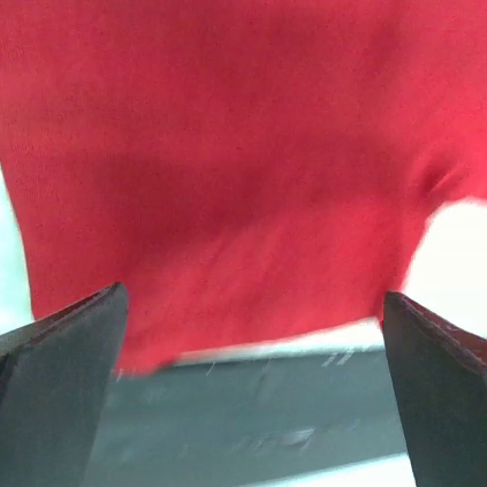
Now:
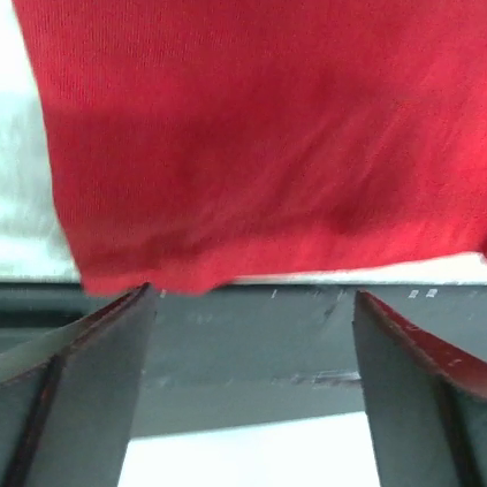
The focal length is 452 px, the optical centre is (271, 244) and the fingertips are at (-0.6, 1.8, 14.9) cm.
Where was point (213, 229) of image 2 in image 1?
[153, 320]
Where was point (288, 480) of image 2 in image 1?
out of view
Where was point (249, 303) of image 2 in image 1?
[189, 381]
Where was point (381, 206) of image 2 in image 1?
[283, 289]
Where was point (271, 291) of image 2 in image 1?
[206, 369]
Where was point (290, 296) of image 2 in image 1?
[223, 372]
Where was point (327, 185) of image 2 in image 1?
[235, 281]
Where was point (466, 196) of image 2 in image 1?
[350, 275]
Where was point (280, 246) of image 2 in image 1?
[208, 327]
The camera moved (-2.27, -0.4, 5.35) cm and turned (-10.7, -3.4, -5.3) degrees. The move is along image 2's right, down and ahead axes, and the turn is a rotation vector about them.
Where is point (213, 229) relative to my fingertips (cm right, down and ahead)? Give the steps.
Same point in image 1: (153, 320)
Lens distortion: small
Without the rotation = (153, 320) rotated by (10.7, 3.4, 5.3) degrees = (180, 225)
Shift in x = 180 − 213 = -33 px
Pixels from centre = 180 − 271 = -91 px
Depth = (focal length × move right − pixels from centre × move ahead) / shift = (452 × (-2.27) − (-91) × 5.35) / (-33) = (-1026.04 − (-486.85)) / (-33) = -539.19 / (-33) = 16.3 cm
Right of the camera = (x − centre x) × depth / focal length = (213 − 271) × 16.3 / 452 = -2.1 cm
Down from the camera = (y − centre y) × depth / focal length = (229 − 244) × 16.3 / 452 = -0.5 cm
Offset = (right, down, depth) − fingertips = (-2.1, -0.5, 16.3) − (-0.6, 1.8, 14.9) = (-1.5, -2.3, 1.4) cm
Between the fingers? no
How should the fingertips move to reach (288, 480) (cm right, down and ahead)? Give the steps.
Same point in image 1: out of view, so can't triangulate
Depth ≈ 33.0 cm
Right of the camera ≈ 1.3 cm
Down from the camera ≈ 17.4 cm
Offset = (right, down, depth) − fingertips = (1.3, 17.4, 33.0) − (-0.6, 1.8, 14.9) = (1.9, 15.6, 18.1) cm
Between the fingers? no
